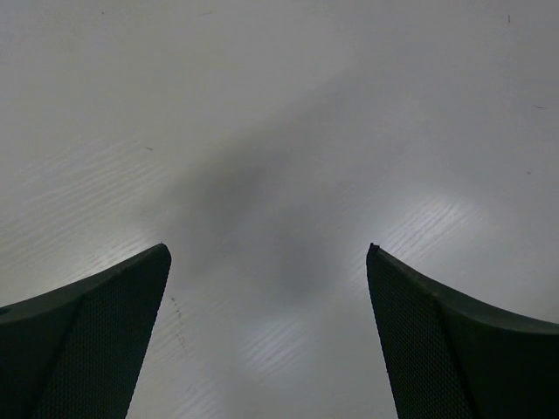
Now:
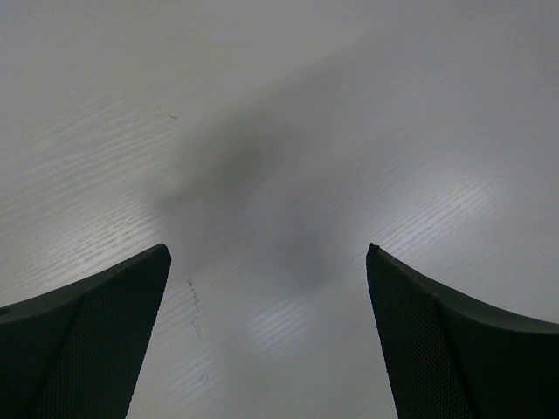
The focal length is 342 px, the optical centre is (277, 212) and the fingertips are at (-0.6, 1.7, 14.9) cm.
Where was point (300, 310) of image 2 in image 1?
[291, 323]
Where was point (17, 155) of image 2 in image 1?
[10, 191]
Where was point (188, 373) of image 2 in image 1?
[174, 384]
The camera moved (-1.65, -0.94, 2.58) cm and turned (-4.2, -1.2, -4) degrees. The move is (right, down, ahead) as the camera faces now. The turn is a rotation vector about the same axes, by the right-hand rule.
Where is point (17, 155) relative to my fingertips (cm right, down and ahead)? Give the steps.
In image 1: (10, 191)
Lens distortion: small
With the camera's turn undone = (10, 191) rotated by (4.2, 1.2, 4) degrees = (22, 148)
Disparity in y = 148 − 155 = -7 px, too small to triangulate
Depth ≈ 21.9 cm
Right of the camera ≈ -16.8 cm
Down from the camera ≈ -3.6 cm
From the fingertips = (right, down, depth) − fingertips = (-16.8, -3.6, 21.9) − (-0.6, 1.7, 14.9) = (-16.2, -5.3, 7.0) cm
Between the fingers? no
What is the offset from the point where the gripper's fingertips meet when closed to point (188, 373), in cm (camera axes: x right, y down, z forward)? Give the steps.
In image 1: (174, 384)
Lens distortion: small
With the camera's turn undone = (174, 384) rotated by (4.2, 1.2, 4) degrees = (175, 346)
Disparity in y = 346 − 373 = -27 px
Pixels from centre = 346 − 212 = 134 px
Depth = (focal length × move down − pixels from centre × move ahead) / disparity = (342 × (-0.94) − 134 × 2.58) / (-27) = (-321.48 − 345.72) / (-27) = -667.2 / (-27) = 24.7 cm
Right of the camera = (x − centre x) × depth / focal length = (188 − 277) × 24.7 / 342 = -6.4 cm
Down from the camera = (y − centre y) × depth / focal length = (373 − 212) × 24.7 / 342 = 11.6 cm
From the fingertips = (right, down, depth) − fingertips = (-6.4, 11.6, 24.7) − (-0.6, 1.7, 14.9) = (-5.8, 9.9, 9.8) cm
Between the fingers? no
